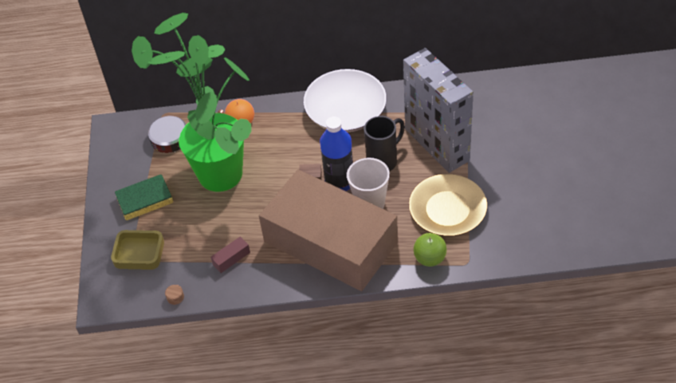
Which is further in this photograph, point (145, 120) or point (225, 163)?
point (145, 120)

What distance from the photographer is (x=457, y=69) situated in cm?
271.3

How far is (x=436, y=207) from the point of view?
2.154 m

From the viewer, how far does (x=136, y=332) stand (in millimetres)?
2859

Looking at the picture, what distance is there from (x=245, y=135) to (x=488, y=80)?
62.8 cm

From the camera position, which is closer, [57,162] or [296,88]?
[296,88]

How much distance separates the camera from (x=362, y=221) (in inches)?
80.20

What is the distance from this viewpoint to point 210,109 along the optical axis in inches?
78.31

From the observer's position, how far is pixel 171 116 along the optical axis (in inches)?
91.25

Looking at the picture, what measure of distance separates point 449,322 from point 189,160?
3.238ft

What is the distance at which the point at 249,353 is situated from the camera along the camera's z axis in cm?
279.4

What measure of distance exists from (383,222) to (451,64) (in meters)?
0.794

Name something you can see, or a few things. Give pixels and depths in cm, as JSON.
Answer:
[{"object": "plate", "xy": [448, 204], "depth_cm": 215.6}, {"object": "box", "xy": [329, 229], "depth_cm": 203.0}]

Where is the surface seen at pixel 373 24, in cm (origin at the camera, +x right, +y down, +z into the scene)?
(8.6, -40.7, 256.6)

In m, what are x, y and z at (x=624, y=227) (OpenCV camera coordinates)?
(0.571, 0.071, 2.098)

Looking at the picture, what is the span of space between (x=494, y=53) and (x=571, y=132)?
48.8 cm

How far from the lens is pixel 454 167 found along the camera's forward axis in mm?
2209

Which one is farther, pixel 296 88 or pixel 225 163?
pixel 296 88
